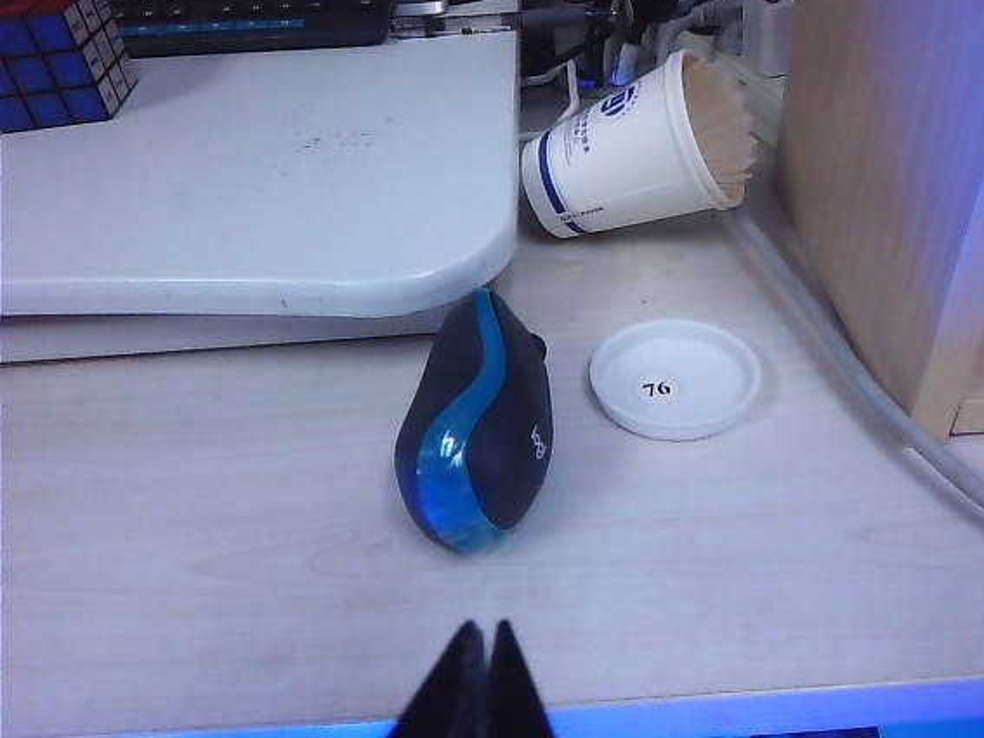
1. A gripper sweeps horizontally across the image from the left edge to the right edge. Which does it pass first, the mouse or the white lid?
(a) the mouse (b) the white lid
(a) the mouse
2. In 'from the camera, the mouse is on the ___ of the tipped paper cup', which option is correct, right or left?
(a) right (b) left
(b) left
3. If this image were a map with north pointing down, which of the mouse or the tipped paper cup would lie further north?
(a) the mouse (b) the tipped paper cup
(a) the mouse
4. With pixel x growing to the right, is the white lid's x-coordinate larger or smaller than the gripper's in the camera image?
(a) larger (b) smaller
(a) larger
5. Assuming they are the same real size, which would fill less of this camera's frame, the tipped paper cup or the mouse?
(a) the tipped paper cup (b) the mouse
(a) the tipped paper cup
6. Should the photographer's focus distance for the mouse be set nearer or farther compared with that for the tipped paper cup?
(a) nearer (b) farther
(a) nearer
